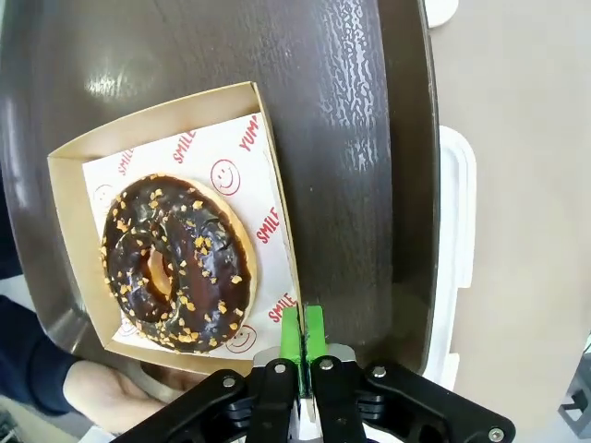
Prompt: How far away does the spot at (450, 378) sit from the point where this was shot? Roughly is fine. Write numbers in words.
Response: three hundred eighty-five millimetres

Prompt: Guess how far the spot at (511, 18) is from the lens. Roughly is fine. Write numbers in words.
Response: two hundred seventy-two millimetres

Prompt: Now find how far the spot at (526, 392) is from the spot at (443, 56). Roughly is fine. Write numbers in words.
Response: five hundred nine millimetres

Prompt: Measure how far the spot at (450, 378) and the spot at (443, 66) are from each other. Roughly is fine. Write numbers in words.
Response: three hundred eighty-nine millimetres

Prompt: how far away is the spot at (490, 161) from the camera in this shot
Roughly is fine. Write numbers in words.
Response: three hundred twenty-six millimetres

